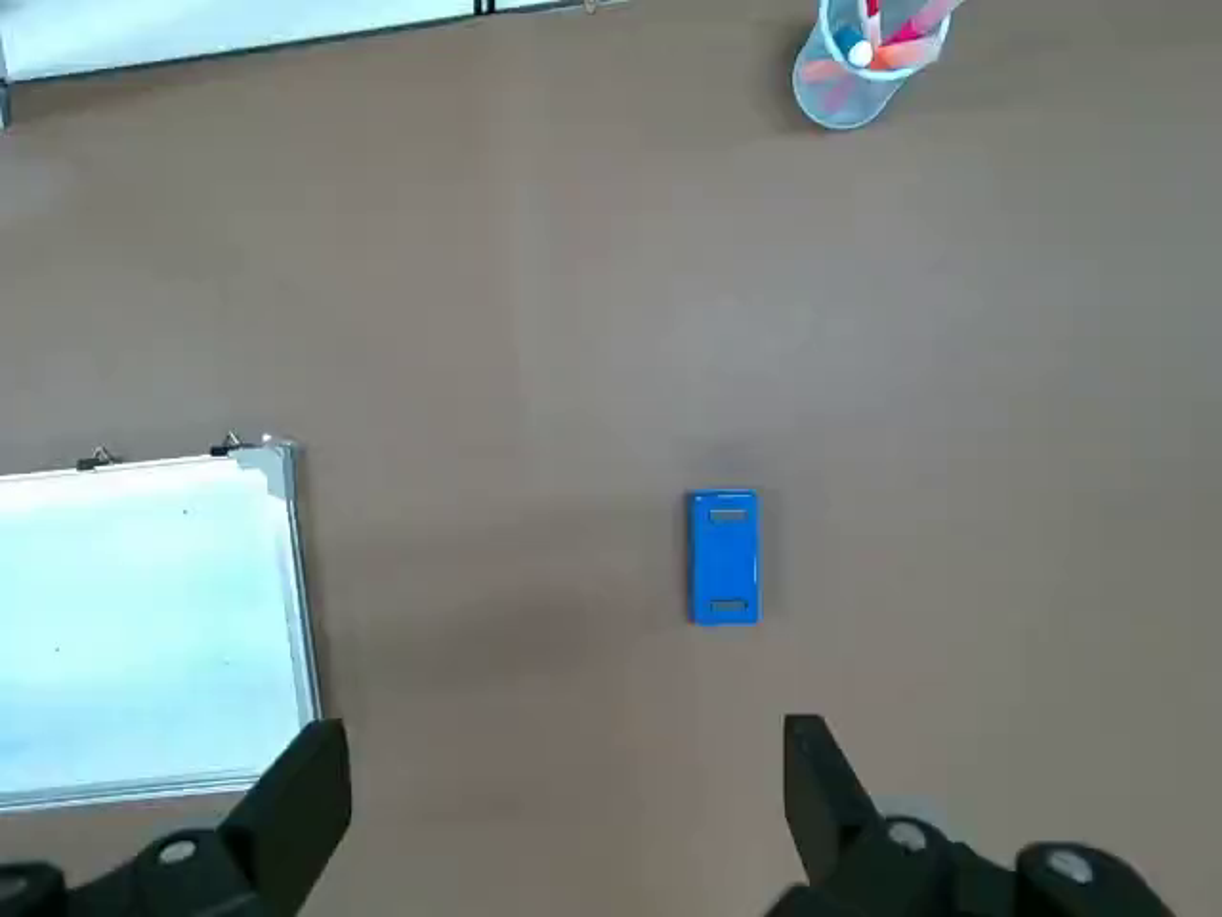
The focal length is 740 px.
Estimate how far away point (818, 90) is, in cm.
56.4
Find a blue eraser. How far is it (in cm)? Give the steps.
Position in the image: (722, 516)
Endpoints: (722, 489), (724, 623)
Size in pixels = sqrt((724 - 722)^2 + (623 - 489)^2) = 134 px
True size ≈ 10.8 cm
Distance from the camera = focal length * true size / size in pixels = 740 * 10.8 / 134 = 59.6 cm
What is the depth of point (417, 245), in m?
0.617
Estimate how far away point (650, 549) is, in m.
0.624
